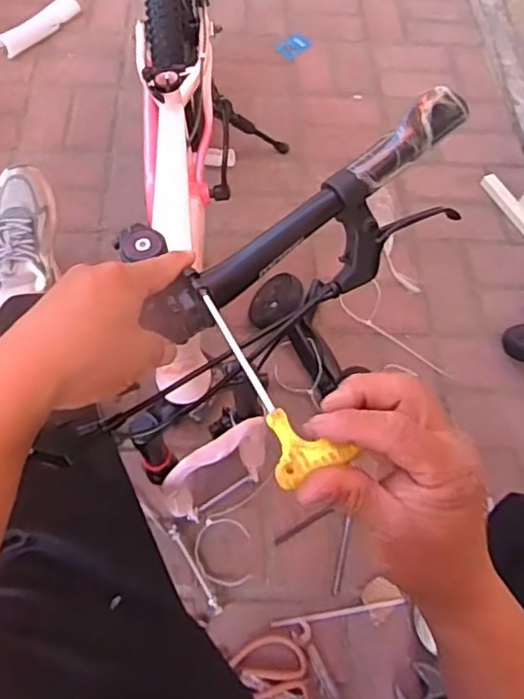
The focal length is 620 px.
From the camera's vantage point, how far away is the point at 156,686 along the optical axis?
0.586m

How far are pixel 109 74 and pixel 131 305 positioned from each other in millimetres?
1134

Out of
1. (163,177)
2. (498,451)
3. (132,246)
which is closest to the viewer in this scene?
(132,246)

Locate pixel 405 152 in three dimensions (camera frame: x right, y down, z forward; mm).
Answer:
(113, -156, 473)

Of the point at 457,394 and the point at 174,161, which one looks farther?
the point at 457,394

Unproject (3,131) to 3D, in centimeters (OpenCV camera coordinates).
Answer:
(-55.4, -46.3, 122.2)

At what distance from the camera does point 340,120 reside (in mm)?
1340

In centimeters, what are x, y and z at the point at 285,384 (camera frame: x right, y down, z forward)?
(3.7, 5.3, 107.8)

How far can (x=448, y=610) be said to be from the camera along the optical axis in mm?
388

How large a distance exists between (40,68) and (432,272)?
3.138 ft

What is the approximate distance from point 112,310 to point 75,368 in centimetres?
4.1

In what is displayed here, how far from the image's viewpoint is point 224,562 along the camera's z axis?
95.6 cm

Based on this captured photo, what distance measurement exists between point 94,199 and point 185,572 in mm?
676

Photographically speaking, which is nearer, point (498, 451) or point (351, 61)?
point (498, 451)

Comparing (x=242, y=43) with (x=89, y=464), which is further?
(x=242, y=43)

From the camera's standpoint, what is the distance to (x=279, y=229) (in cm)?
46.1

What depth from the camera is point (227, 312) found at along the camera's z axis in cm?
111.1

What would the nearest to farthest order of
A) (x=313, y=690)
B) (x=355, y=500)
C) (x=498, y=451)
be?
1. (x=355, y=500)
2. (x=313, y=690)
3. (x=498, y=451)

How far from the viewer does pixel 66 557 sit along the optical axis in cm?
67.1

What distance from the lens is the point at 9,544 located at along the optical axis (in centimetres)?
66.2

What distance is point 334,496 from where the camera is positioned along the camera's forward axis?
356 millimetres

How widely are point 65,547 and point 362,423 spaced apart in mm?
438

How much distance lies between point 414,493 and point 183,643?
1.151 feet
